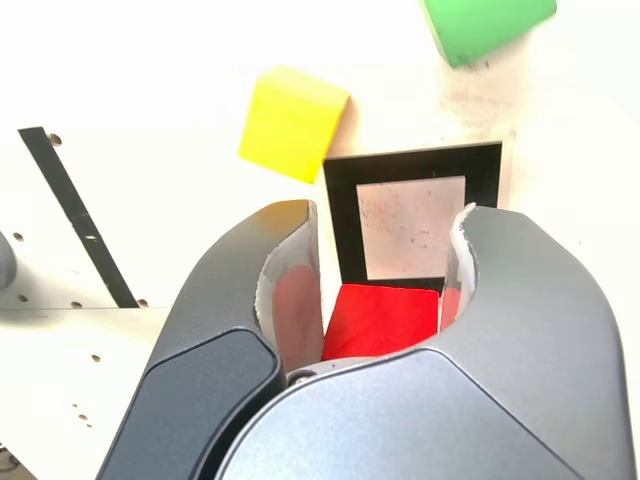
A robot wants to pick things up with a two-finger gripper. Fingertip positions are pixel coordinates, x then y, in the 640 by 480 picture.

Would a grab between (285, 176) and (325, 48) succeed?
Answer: Yes

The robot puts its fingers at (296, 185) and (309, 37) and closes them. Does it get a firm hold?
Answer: Yes

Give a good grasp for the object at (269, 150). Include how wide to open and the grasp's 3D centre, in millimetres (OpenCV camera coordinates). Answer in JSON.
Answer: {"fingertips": [[242, 94], [354, 138]], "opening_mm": 62, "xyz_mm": [-10, -64, 204]}

